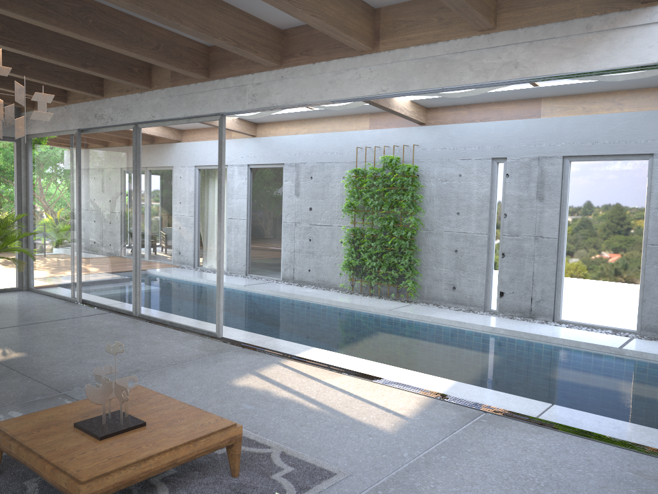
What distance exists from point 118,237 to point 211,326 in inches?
92.8

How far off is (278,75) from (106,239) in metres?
4.20

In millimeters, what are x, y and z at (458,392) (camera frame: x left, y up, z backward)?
(-1202, -1351, -5289)

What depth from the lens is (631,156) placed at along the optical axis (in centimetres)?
784

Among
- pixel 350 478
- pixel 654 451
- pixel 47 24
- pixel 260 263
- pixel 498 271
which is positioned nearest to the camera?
pixel 350 478

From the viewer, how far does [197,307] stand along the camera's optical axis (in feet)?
24.0

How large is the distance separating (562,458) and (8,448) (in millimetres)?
3520

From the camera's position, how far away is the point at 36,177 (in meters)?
9.81

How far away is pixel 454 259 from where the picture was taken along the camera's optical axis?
9.55 meters

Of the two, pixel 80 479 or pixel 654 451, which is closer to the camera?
pixel 80 479

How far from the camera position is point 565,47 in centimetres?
424

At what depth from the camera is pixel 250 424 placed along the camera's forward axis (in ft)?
14.4

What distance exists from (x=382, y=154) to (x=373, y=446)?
704 cm

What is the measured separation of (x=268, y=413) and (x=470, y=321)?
467 centimetres

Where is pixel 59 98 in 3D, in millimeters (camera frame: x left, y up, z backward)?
(4156, 2284, -8786)

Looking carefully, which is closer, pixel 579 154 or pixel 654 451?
pixel 654 451

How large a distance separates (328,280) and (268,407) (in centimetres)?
657

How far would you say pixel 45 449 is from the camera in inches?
121

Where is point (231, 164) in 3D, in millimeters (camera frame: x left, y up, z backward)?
(2222, 1858, -12921)

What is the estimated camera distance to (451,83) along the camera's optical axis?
15.8ft

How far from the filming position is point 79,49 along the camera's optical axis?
22.0 ft

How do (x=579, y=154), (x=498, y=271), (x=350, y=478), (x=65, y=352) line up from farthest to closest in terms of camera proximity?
1. (x=498, y=271)
2. (x=579, y=154)
3. (x=65, y=352)
4. (x=350, y=478)

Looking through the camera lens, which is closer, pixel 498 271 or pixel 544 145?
pixel 544 145
